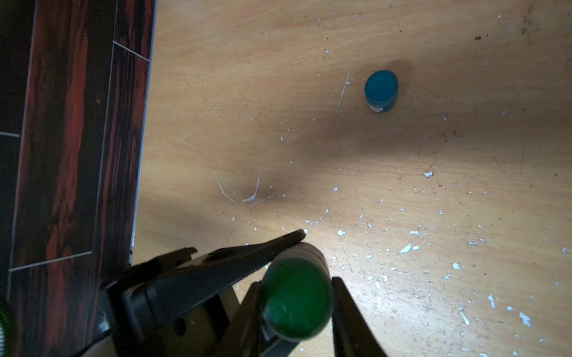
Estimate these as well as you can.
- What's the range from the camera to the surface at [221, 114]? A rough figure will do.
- approx. 36 centimeters
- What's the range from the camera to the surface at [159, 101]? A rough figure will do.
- approx. 44 centimeters
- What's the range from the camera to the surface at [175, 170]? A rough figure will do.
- approx. 41 centimeters
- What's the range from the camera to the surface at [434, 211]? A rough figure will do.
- approx. 22 centimeters
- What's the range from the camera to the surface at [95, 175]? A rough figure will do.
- approx. 46 centimeters
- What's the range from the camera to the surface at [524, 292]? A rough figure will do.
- approx. 18 centimeters
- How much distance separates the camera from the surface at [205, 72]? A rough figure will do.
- approx. 39 centimeters
